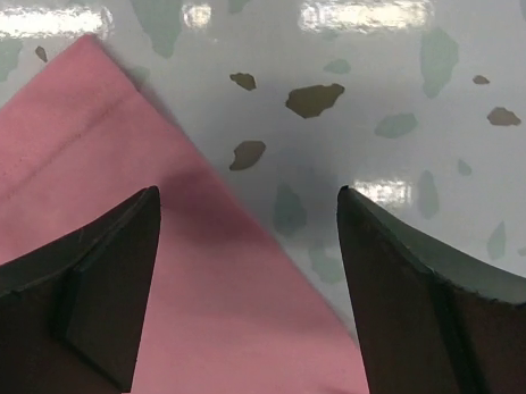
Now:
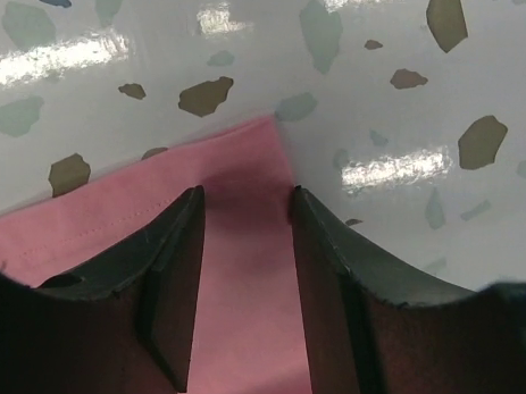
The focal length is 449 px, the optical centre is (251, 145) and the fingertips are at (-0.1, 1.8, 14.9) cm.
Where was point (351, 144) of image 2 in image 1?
[438, 169]
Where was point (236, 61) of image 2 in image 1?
[352, 72]
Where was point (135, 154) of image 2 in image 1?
[229, 144]
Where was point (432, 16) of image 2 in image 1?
out of view
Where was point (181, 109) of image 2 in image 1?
[287, 107]
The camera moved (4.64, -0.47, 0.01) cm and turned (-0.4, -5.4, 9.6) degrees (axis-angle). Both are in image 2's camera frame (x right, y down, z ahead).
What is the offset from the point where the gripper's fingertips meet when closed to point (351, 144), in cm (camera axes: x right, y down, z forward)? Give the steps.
Match in image 1: (438, 169)
Lens distortion: small
Corrected for the turn = (438, 169) rotated by (0.4, 5.4, -9.6) degrees = (491, 130)
Parallax in x = 491 - 351 = 140 px
Pixels from centre = 491 - 251 = 240 px
Depth = (focal length * move right - pixels from centre * move ahead) / parallax = (449 * 4.64 - 240 * 0.01) / 140 = (2083.36 - 2.4) / 140 = 2080.96 / 140 = 14.9 cm
Right of the camera = (x - centre x) * depth / focal length = (351 - 251) * 14.9 / 449 = 3.3 cm
Down from the camera = (y - centre y) * depth / focal length = (144 - 145) * 14.9 / 449 = 0.0 cm
Offset = (right, down, depth) - fingertips = (3.3, 0.0, 14.9) - (-0.1, 1.8, 14.9) = (3.4, -1.8, 0.0) cm
Is that point where the fingertips would close? maybe
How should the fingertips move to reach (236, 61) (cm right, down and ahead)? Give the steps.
Match in image 1: (352, 72)
Lens distortion: small
Corrected for the turn = (352, 72) rotated by (0.4, 5.4, -9.6) degrees = (383, 47)
Parallax in x = 383 - 236 = 147 px
Pixels from centre = 383 - 251 = 132 px
Depth = (focal length * move right - pixels from centre * move ahead) / parallax = (449 * 4.64 - 132 * 0.01) / 147 = (2083.36 - 1.32) / 147 = 2082.04 / 147 = 14.2 cm
Right of the camera = (x - centre x) * depth / focal length = (236 - 251) * 14.2 / 449 = -0.5 cm
Down from the camera = (y - centre y) * depth / focal length = (61 - 145) * 14.2 / 449 = -2.7 cm
Offset = (right, down, depth) - fingertips = (-0.5, -2.7, 14.2) - (-0.1, 1.8, 14.9) = (-0.4, -4.5, -0.7) cm
Is that point where the fingertips would close? no
